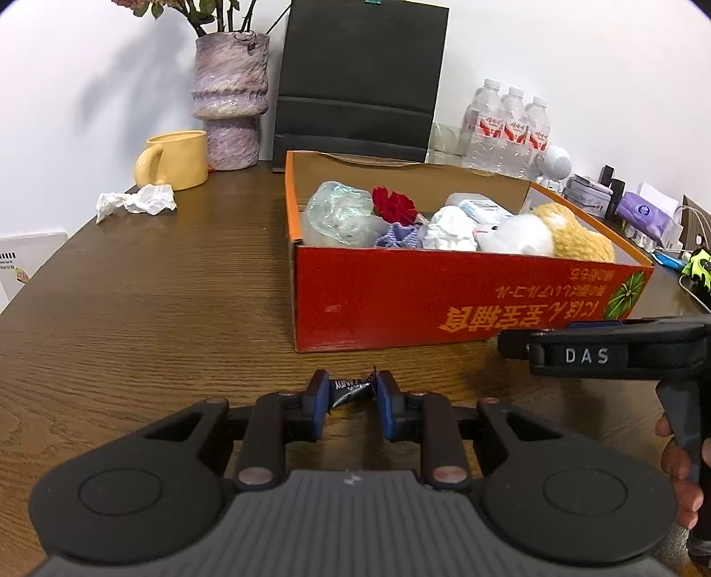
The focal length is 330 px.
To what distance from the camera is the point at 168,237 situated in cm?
29.6

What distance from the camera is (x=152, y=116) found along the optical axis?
1.655 ft

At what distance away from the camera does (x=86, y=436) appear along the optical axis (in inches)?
4.66

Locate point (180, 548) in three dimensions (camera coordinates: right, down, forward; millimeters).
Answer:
(-27, 39, 35)

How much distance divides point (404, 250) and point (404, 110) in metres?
0.424

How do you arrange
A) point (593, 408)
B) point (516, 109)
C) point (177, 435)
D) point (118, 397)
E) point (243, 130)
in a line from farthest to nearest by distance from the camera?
point (516, 109), point (243, 130), point (593, 408), point (118, 397), point (177, 435)

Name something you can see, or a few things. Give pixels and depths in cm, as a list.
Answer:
- plush toy (546,237): 24.9 cm
- black bag (360,84): 44.4 cm
- black candy wrapper (349,391): 14.8 cm
- purple vase (231,98): 42.1 cm
- red cardboard box (400,302): 17.8 cm
- yellow mug (176,160): 38.4 cm

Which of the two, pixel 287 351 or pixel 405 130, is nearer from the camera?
pixel 287 351

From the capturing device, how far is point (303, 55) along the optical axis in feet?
1.333

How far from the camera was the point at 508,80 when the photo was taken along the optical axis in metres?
0.537

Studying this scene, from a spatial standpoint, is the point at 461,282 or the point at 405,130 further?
the point at 405,130

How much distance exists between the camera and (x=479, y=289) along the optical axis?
0.183 m

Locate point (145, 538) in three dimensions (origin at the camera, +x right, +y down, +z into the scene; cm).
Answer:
(-3.4, 3.9, 3.5)

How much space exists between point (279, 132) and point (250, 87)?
0.300 feet

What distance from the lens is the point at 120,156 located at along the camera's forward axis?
0.535 m

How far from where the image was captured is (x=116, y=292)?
21.6 centimetres

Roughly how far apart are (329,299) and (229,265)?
134 millimetres

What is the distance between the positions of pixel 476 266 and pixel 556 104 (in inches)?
27.91
